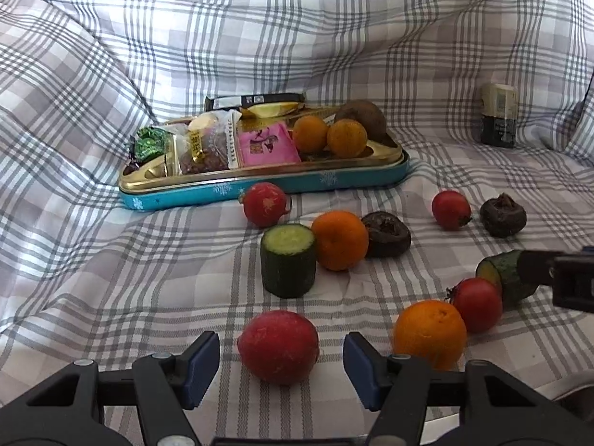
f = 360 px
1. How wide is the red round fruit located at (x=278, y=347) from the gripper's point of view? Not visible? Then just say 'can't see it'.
39mm
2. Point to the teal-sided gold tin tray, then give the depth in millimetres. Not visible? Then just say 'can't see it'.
(x=200, y=192), 320mm
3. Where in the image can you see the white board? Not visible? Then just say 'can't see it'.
can't see it
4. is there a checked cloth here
yes
